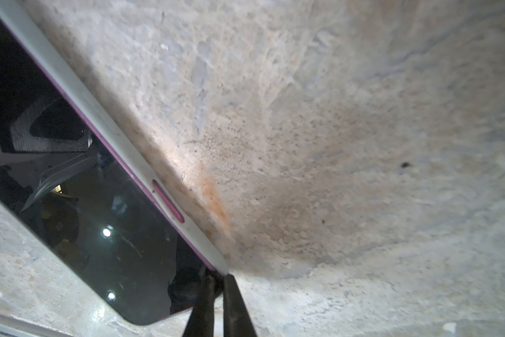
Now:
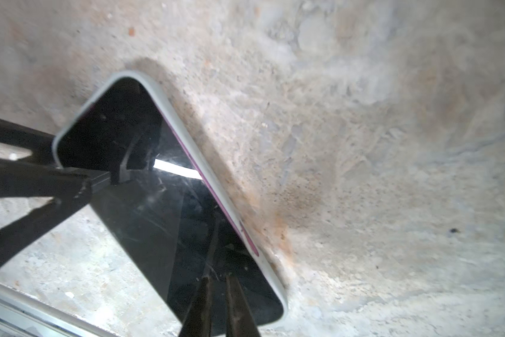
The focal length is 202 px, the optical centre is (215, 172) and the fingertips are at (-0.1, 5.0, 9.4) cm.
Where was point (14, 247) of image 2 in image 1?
out of view
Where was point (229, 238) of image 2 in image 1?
[142, 204]
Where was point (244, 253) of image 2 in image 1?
[163, 221]
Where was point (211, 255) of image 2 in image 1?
[127, 228]
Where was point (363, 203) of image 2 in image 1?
[298, 142]
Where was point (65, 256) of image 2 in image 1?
out of view
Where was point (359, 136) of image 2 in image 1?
[282, 48]
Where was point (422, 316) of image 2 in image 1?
[378, 273]
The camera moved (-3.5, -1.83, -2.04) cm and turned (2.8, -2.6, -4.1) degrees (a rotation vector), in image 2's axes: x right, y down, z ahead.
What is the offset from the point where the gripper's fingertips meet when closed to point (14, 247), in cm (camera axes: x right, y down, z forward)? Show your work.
Same point in image 1: out of view, so can't triangulate
Estimated depth ≈ 8.3 cm
Right of the camera ≈ -8.3 cm
Down from the camera ≈ 2.8 cm
From the fingertips = (right, down, depth) - fingertips = (-8.3, 2.8, 8.3) - (-0.1, 5.0, 9.4) = (-8.2, -2.2, -1.1) cm
Would the fingertips close on that exact spot? no
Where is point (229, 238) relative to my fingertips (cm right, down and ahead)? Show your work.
Same point in image 1: (142, 204)
Lens distortion: small
Without the rotation = (142, 204) rotated by (-2.8, 2.6, 4.1) degrees = (149, 209)
Disparity in x = 149 - 229 = -80 px
Pixels from centre = 149 - 215 = -66 px
Depth = (focal length × move right - pixels from centre × move ahead) / disparity = (202 × (-3.5) - (-66) × (-2.04)) / (-80) = (-707 - 134.64) / (-80) = -841.64 / (-80) = 10.5 cm
Right of the camera ≈ 0.8 cm
Down from the camera ≈ 3.2 cm
From the fingertips = (right, down, depth) - fingertips = (0.8, 3.2, 10.5) - (-0.1, 5.0, 9.4) = (0.9, -1.8, 1.1) cm
Would the fingertips close on that exact spot? no
